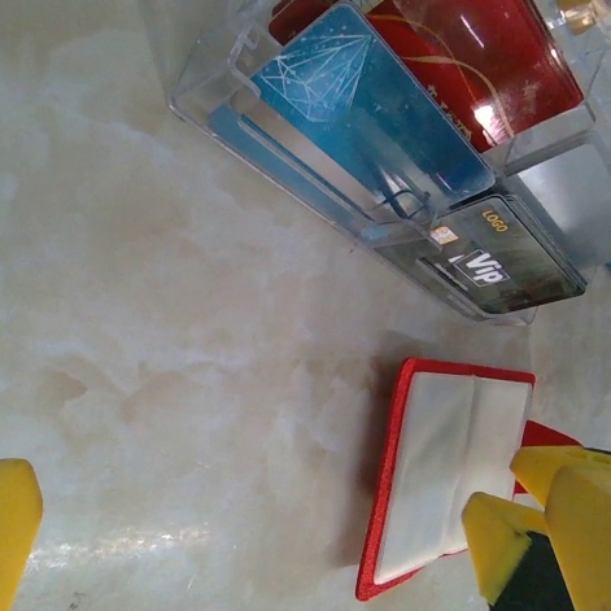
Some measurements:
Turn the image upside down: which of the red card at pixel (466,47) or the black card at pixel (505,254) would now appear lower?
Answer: The red card.
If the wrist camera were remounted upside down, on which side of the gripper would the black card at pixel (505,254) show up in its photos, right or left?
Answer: Left.
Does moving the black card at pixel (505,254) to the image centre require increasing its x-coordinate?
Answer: No.
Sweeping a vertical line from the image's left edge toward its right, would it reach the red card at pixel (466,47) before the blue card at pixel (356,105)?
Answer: No.
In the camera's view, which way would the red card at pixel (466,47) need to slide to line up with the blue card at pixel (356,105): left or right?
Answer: Left.
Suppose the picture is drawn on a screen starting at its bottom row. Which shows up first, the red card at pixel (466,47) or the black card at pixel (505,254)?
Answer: The black card.
